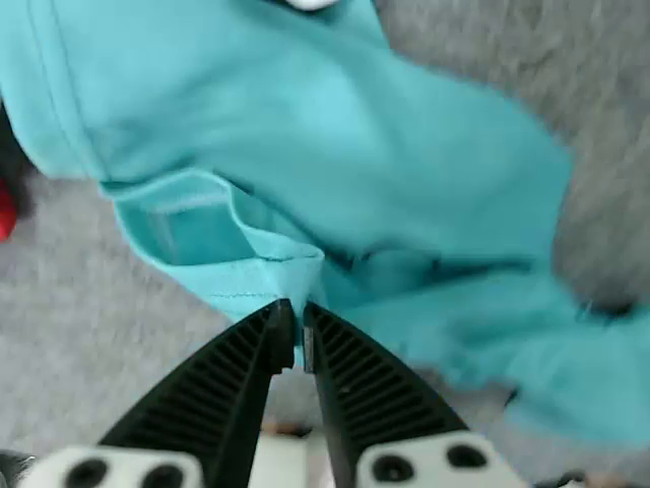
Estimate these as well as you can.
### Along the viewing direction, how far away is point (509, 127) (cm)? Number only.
18.3

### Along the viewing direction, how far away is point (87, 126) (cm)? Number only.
16.3

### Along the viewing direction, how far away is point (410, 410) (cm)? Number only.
8.7

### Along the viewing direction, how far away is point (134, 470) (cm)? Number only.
7.1

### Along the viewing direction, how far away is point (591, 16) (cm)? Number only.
16.6

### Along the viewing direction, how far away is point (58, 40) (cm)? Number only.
15.4

